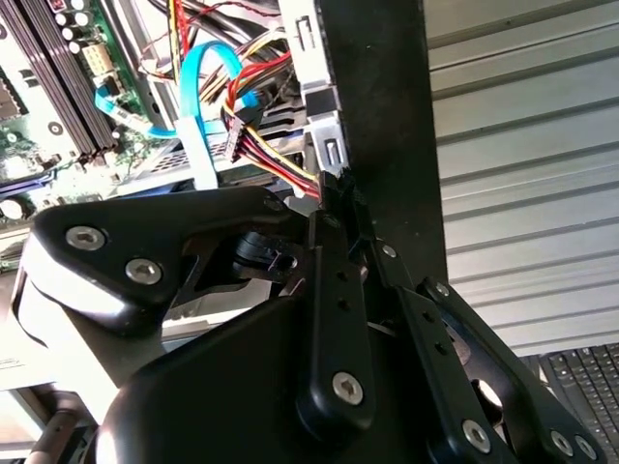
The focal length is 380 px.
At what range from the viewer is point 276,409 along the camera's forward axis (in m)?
0.063

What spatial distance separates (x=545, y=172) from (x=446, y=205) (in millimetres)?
91

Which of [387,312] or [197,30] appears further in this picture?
[197,30]

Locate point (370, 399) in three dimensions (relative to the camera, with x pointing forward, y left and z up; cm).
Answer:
(6.6, -1.1, -2.9)

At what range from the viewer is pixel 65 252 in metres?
0.068

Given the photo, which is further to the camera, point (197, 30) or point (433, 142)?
point (197, 30)

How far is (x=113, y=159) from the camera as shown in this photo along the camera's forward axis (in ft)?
0.997

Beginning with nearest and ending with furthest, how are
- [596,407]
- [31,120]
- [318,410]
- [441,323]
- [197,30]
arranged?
[318,410]
[441,323]
[197,30]
[31,120]
[596,407]

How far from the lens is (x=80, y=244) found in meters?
0.071

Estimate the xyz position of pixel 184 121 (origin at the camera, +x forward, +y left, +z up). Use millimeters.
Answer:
(141, 46, 40)

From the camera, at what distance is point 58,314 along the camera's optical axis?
0.068m

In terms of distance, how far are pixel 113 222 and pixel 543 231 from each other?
0.402 m

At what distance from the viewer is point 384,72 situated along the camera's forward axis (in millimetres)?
139

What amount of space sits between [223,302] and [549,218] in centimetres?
32.4

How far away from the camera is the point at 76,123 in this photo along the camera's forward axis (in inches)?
11.95

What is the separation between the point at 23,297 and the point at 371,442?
7.0 cm

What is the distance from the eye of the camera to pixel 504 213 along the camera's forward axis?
36.5 cm

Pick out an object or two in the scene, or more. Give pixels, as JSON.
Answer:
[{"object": "blue cable", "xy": [197, 107]}]
